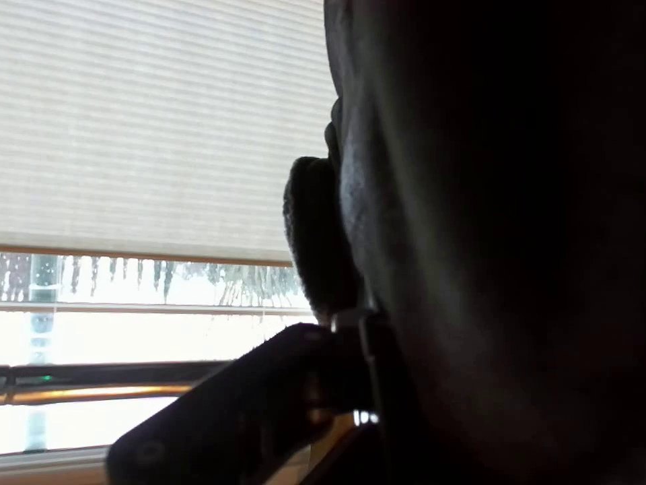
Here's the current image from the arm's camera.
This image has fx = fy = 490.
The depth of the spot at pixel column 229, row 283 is 125.9 centimeters.
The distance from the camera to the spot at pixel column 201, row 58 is 112.6 centimeters.
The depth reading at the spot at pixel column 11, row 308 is 103.6 centimeters.
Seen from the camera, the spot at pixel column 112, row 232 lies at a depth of 107.8 centimeters.
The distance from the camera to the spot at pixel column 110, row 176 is 106.3 centimeters.
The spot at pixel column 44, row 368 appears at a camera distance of 29.0 centimeters.
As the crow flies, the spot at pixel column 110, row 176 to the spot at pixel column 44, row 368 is 85.7 centimeters.
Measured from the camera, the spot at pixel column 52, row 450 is 108.6 centimeters away.
